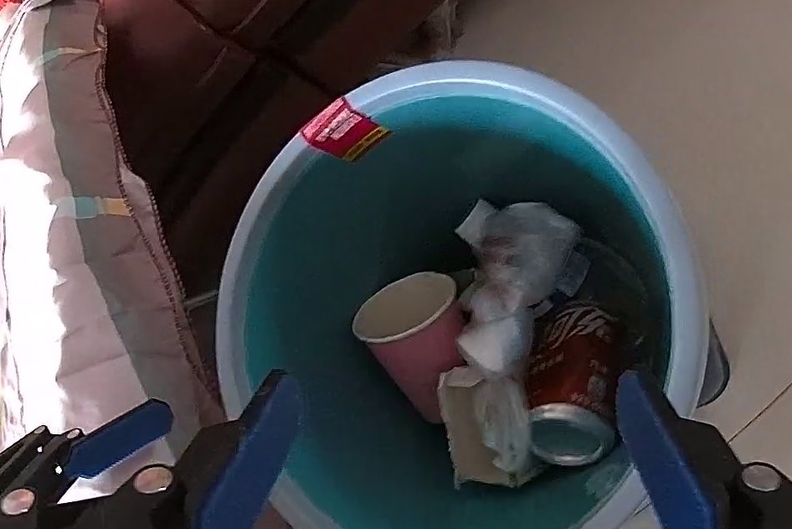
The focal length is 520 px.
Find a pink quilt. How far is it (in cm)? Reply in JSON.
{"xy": [41, 224], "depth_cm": 25.2}
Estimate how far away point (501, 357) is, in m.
0.278
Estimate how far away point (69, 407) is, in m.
0.210
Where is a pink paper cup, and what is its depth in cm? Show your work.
Location: (413, 339)
Opposite edges: (388, 374), (461, 313)
Apparent span = √((461 - 388)² + (374 - 313)²) = 95 px
Actual span ≈ 6.0 cm
Distance from the camera = focal length × actual span / apparent span = 520 × 6.0 / 95 = 32.8 cm
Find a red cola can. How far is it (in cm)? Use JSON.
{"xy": [571, 383], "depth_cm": 26.8}
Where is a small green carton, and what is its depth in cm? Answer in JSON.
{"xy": [480, 423], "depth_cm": 27.3}
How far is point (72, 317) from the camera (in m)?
0.226
